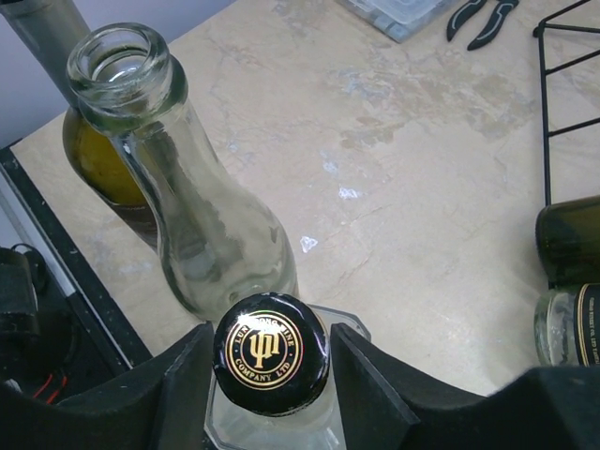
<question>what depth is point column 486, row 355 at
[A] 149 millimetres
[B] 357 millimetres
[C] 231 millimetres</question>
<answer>[B] 357 millimetres</answer>
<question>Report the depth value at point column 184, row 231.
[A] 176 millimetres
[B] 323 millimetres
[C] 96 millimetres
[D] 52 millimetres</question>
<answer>[A] 176 millimetres</answer>
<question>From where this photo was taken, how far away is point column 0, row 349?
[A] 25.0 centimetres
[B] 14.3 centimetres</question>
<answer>[A] 25.0 centimetres</answer>
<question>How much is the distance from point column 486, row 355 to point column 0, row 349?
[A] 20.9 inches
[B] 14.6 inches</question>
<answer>[B] 14.6 inches</answer>
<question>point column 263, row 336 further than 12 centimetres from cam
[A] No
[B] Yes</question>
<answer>[A] No</answer>
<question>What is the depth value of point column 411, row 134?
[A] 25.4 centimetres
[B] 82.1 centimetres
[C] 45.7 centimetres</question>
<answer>[C] 45.7 centimetres</answer>
